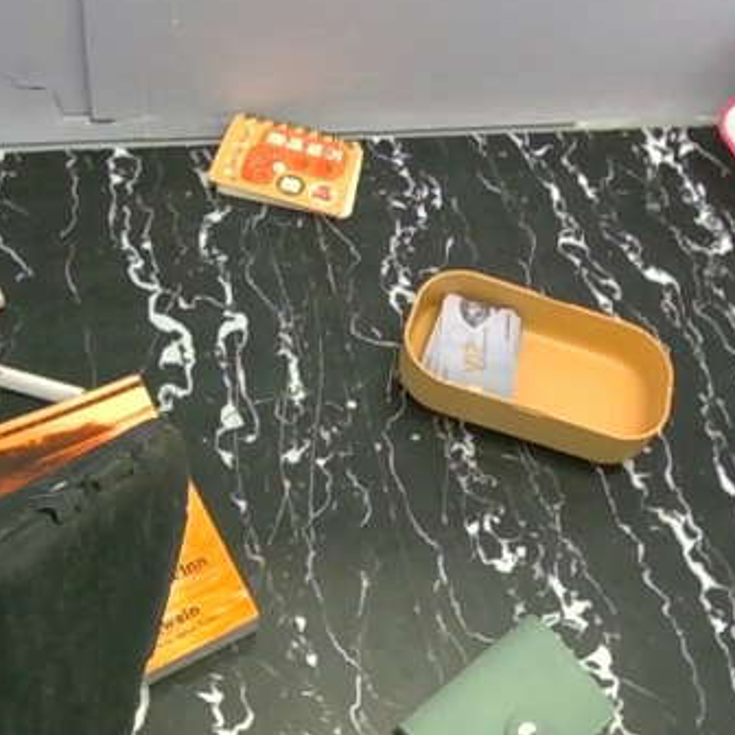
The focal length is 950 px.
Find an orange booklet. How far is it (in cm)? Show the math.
Position in the image: (285, 165)
Edge pixels: (215, 151), (357, 180)
Apparent size = sqrt((357 - 215)^2 + (180 - 151)^2) = 145 px
Real size ≈ 11.2 cm
Distance from the camera = focal length * real size / apparent size = 950 * 11.2 / 145 = 73.4 cm
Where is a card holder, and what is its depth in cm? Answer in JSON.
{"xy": [497, 733], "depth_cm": 51.9}
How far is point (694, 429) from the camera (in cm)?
70.1
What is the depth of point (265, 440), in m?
0.612
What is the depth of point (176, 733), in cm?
49.8
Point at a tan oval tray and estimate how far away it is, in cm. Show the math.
Position in the image: (593, 381)
Edge pixels: (407, 326), (667, 410)
Apparent size = sqrt((667 - 407)^2 + (410 - 326)^2) = 273 px
Real size ≈ 19.3 cm
Distance from the camera = focal length * real size / apparent size = 950 * 19.3 / 273 = 67.2 cm
